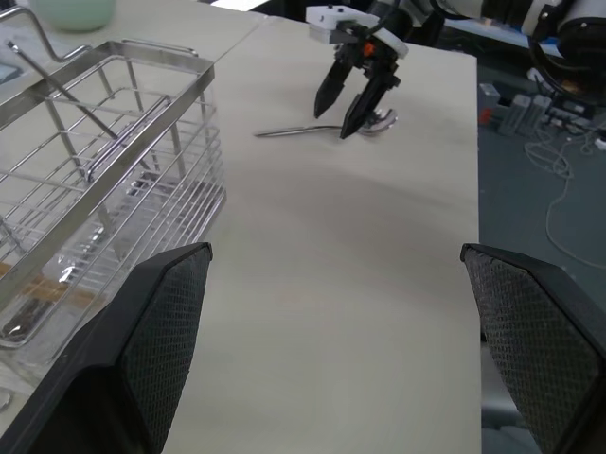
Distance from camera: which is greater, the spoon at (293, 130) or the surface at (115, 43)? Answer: the spoon at (293, 130)
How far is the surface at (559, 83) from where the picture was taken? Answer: 331 mm
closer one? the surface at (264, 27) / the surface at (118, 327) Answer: the surface at (118, 327)
